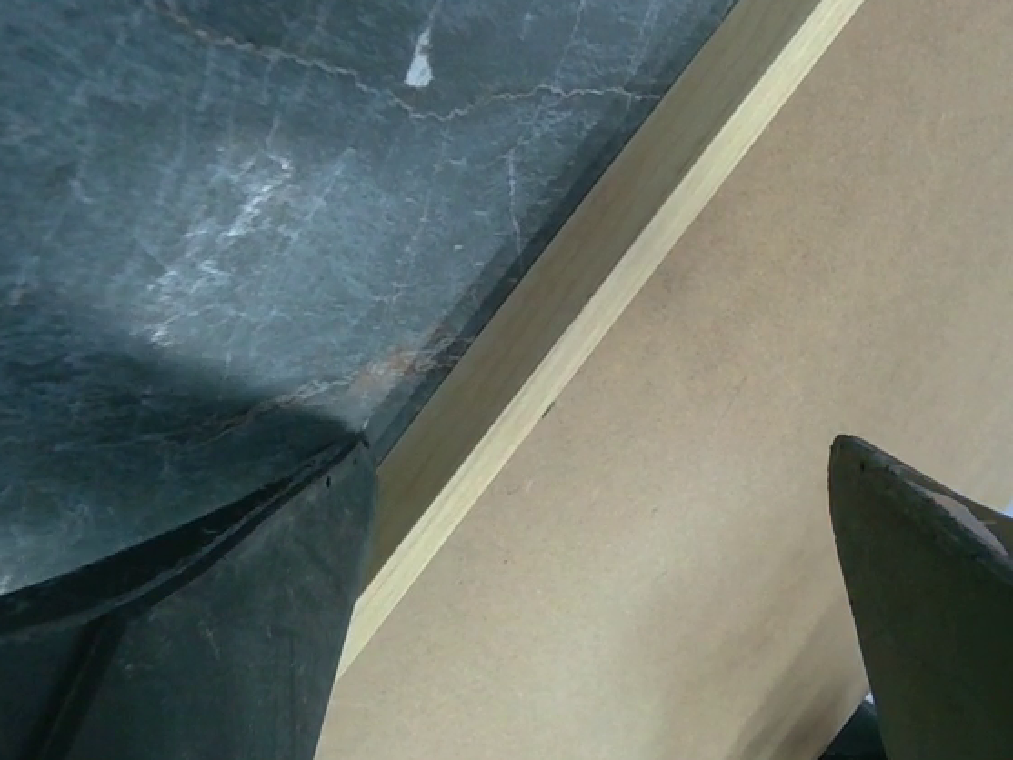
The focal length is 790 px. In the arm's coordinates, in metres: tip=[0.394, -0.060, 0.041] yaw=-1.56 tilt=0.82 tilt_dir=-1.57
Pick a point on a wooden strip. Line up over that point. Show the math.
Wooden strip: pixel (746, 70)
Where the gripper would land: (529, 397)
Offset right in the image ≈ 0.062 m
Offset up in the image ≈ 0.043 m
Image right, in the arm's axes = (cos(yaw), sin(yaw)) = (cos(-1.56), sin(-1.56)) = (0.011, -1.000)
Image up, in the arm's axes = (-sin(yaw), cos(yaw)) = (1.000, 0.011)
Move = offset right × image right + offset up × image up = 0.062 × (0.011, -1.000) + 0.043 × (1.000, 0.011) = (0.044, -0.062) m
Target = tip + move = (0.394, -0.060) + (0.044, -0.062) = (0.438, -0.122) m
Distance to move = √(0.044² + (-0.062)²) = 0.076 m
Lined up already (within 0.02 m)? 0.076 ≥ 0.02, so no
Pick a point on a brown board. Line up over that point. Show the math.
Brown board: pixel (682, 550)
Where the gripper would land: (529, 397)
Offset right in the image ≈ 0.034 m
Offset up in the image ≈ -0.094 m
Image right, in the arm's axes = (cos(yaw), sin(yaw)) = (cos(-1.56), sin(-1.56)) = (0.011, -1.000)
Image up, in the arm's axes = (-sin(yaw), cos(yaw)) = (1.000, 0.011)
Move = offset right × image right + offset up × image up = 0.034 × (0.011, -1.000) + (-0.094) × (1.000, 0.011) = (-0.094, -0.035) m
Target = tip + move = (0.394, -0.060) + (-0.094, -0.035) = (0.300, -0.095) m
Distance to move = √((-0.094)² + (-0.035)²) = 0.100 m
Lined up already (within 0.02 m)? 0.100 ≥ 0.02, so no
